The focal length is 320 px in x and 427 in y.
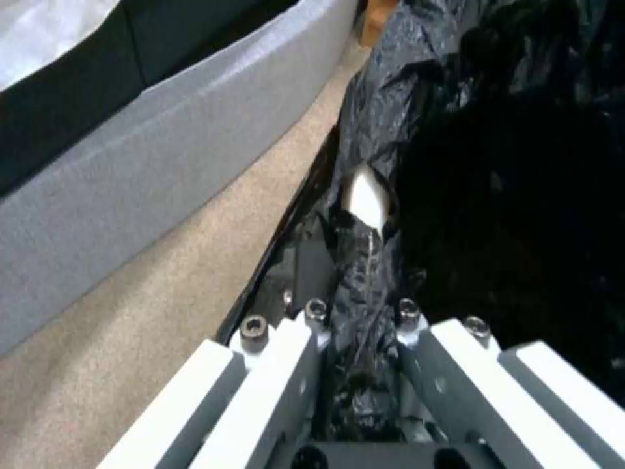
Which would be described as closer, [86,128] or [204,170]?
[86,128]

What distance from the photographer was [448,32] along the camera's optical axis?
149 mm

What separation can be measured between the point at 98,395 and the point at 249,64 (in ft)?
1.414

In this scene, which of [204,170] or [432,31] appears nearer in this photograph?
[432,31]

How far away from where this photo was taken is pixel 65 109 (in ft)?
1.154

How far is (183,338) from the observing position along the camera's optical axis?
0.473m

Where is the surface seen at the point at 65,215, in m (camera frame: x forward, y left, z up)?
(0.397, 0.310, 0.017)

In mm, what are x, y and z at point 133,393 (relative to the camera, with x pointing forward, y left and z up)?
(429, 242, -162)

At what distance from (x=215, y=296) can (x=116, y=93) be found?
0.254 metres

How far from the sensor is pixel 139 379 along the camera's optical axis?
0.438 metres

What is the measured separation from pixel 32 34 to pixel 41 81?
76 millimetres

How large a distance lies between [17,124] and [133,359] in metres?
0.256

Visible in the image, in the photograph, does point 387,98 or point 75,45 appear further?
point 75,45

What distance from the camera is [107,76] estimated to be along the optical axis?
1.253ft

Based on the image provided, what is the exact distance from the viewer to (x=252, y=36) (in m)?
0.555

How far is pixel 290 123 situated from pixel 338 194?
2.026 feet

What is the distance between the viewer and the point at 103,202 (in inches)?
16.98

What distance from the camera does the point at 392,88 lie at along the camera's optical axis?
13.9 cm

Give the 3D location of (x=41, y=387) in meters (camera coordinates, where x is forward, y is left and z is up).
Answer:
(0.418, 0.358, -0.152)

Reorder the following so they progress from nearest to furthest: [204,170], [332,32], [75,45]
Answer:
[75,45]
[204,170]
[332,32]

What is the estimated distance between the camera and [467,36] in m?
0.154

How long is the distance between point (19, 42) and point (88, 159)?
0.148 meters

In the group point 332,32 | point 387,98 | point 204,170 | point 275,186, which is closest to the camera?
point 387,98
